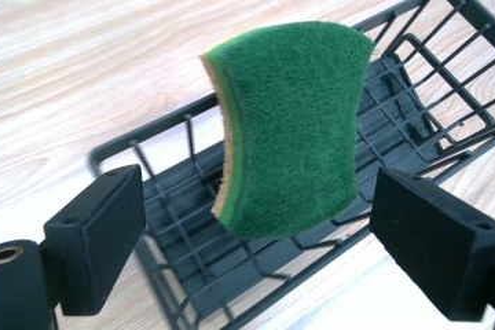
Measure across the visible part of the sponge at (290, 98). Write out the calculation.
Physical size: about 9.7 cm
Edges: (285, 24), (300, 231)
Size in pixels = sqrt((300 - 285)^2 + (231 - 24)^2) = 208 px
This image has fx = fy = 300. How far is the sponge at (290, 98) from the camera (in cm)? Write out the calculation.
Distance from the camera = focal length * physical size / size in pixels = 300 * 9.7 / 208 = 14.0 cm
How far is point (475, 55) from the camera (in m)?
0.295
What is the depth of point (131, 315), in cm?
19.8
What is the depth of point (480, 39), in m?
0.303
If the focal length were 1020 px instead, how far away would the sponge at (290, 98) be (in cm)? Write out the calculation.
Distance from the camera = focal length * physical size / size in pixels = 1020 * 9.7 / 208 = 47.6 cm
